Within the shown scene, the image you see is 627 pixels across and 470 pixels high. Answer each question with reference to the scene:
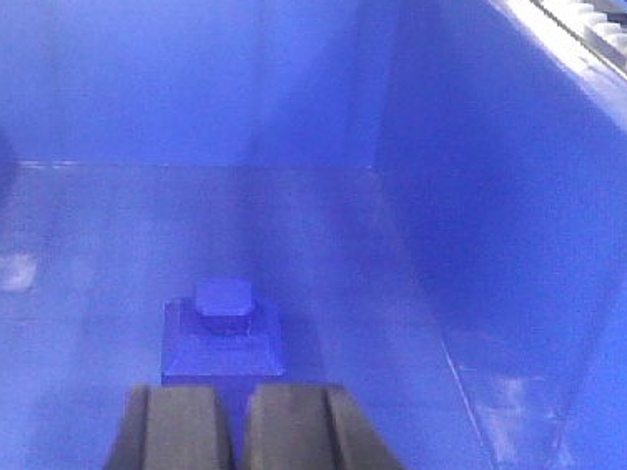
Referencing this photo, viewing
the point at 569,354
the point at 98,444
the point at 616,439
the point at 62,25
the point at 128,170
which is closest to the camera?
the point at 616,439

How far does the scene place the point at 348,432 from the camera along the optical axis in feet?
0.311

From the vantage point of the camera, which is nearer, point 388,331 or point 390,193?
point 388,331

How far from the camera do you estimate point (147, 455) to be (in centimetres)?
8.9

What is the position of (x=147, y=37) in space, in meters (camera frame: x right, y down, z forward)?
(-0.108, -0.129, 0.520)

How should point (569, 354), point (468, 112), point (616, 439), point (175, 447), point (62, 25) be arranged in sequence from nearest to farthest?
point (175, 447)
point (616, 439)
point (569, 354)
point (468, 112)
point (62, 25)

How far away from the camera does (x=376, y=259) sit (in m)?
0.488

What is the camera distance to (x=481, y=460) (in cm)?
35.8

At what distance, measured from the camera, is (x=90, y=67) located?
52.5 centimetres

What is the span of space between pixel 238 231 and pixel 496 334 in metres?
0.190

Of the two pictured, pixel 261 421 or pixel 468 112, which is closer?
pixel 261 421

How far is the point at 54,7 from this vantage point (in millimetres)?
502

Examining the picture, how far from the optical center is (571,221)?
0.301m

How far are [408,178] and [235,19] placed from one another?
0.151 meters

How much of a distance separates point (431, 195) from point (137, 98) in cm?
21.2

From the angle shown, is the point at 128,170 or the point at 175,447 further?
the point at 128,170

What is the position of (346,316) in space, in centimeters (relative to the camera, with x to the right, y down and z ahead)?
(1.8, 4.3, 44.0)

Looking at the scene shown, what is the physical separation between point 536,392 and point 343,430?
249mm

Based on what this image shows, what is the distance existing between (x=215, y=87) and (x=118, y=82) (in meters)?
0.064

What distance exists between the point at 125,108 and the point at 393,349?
0.253 m

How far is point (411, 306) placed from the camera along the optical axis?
0.451 meters

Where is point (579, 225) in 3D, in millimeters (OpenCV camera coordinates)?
(92, -4, 295)

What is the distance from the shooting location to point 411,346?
16.65 inches
